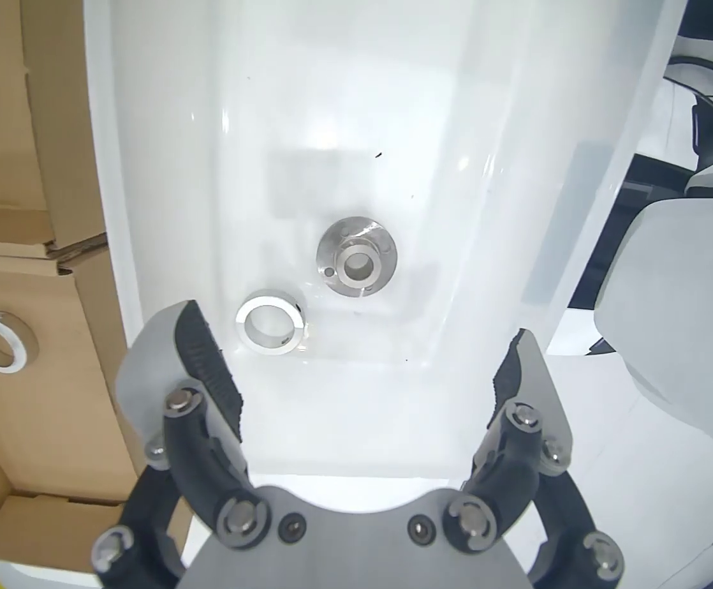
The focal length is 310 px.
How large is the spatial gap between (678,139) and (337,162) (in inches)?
28.25

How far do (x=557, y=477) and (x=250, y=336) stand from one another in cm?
20.0

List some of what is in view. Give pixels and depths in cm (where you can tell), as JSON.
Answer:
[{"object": "plain metal ring", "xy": [271, 323]}, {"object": "flanged hub", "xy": [356, 265], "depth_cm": 20.0}, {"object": "clear tray", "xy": [534, 164]}]

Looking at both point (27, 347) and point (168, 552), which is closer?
point (168, 552)

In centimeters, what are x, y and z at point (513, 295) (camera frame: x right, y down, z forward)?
(12.7, 0.1, 24.5)

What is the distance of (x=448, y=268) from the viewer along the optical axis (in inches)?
9.06

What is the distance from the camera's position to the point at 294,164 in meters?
0.194

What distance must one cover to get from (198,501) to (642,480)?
2.576 meters

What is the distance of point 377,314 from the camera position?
0.239 metres

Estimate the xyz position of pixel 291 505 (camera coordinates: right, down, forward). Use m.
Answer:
(-0.013, 0.043, 0.059)

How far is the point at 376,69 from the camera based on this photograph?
0.179 meters

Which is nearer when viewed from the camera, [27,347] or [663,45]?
[663,45]

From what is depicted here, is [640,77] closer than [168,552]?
No

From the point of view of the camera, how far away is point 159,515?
0.221 feet

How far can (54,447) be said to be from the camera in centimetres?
26.6

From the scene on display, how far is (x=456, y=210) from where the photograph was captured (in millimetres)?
214

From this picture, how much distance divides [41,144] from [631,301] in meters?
0.415

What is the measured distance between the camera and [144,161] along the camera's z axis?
0.187 meters
